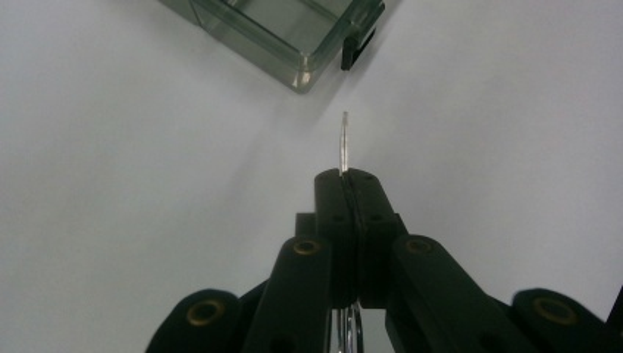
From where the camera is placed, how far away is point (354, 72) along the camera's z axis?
0.557 ft

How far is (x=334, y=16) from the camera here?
173 mm

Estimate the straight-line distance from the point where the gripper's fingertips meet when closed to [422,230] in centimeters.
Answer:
7.2

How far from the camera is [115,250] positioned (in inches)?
5.76

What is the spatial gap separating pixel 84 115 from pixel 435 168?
17.8cm

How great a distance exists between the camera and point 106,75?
0.516 feet

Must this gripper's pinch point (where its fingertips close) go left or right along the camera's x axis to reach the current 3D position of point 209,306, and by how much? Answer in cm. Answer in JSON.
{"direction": "left", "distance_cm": 2.9}

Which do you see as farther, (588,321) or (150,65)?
(150,65)

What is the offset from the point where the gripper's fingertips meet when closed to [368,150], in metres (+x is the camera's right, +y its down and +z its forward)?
(0.019, -0.020, 0.052)

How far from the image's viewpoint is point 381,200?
0.087m

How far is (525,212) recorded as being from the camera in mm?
169

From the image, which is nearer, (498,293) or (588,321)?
(588,321)

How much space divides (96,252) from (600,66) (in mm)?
290

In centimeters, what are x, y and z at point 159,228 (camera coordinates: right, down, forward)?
(-7.1, 2.5, 15.0)

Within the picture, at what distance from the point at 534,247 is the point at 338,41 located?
0.481 feet

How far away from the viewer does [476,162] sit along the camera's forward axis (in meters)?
0.170

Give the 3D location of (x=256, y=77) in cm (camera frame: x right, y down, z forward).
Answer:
(-2.8, -5.1, 16.4)

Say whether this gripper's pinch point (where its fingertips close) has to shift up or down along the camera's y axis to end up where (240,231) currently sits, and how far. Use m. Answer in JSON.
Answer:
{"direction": "down", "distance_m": 0.020}

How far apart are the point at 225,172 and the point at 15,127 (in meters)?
0.101

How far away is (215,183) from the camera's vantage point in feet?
0.508

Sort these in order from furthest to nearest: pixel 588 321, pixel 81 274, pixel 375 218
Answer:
pixel 81 274 > pixel 375 218 > pixel 588 321

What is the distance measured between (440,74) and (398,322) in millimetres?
146

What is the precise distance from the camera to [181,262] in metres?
0.148

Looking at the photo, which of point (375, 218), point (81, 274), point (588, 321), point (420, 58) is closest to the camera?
point (588, 321)

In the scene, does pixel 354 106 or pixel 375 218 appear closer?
pixel 375 218

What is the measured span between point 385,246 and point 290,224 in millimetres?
83

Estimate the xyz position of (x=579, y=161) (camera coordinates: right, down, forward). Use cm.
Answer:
(15.1, -0.8, 17.7)
